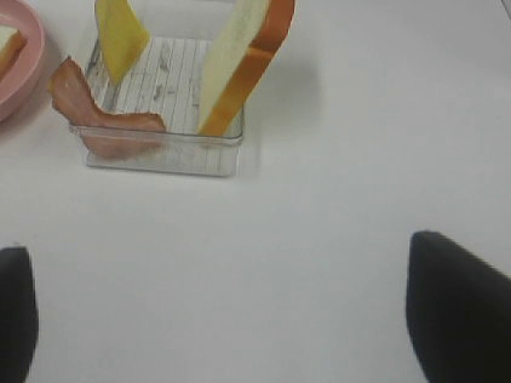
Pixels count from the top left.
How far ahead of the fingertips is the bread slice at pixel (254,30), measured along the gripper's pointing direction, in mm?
Approximately 326 millimetres.
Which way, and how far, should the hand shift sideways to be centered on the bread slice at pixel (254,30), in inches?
Right 1.4 inches.
